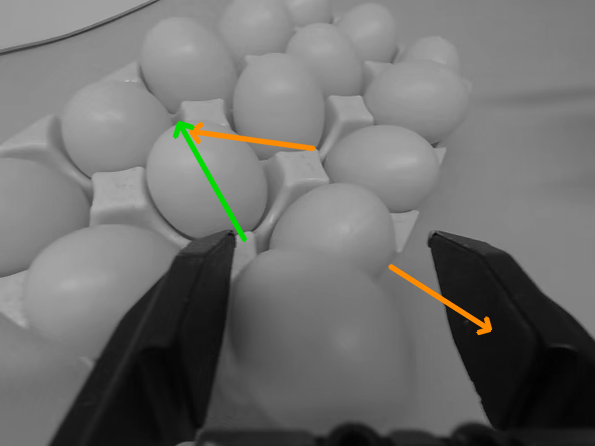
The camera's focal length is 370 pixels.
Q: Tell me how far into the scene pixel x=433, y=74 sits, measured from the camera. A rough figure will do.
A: 0.16 meters
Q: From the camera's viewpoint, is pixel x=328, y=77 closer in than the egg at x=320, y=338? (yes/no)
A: No
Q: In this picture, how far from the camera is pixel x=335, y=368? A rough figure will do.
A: 0.08 meters
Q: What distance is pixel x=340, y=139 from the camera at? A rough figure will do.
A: 0.16 meters
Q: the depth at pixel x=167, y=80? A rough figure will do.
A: 0.15 meters
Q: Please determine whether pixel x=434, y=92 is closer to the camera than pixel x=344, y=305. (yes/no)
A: No
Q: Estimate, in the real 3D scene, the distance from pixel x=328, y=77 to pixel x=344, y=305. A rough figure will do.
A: 0.12 meters
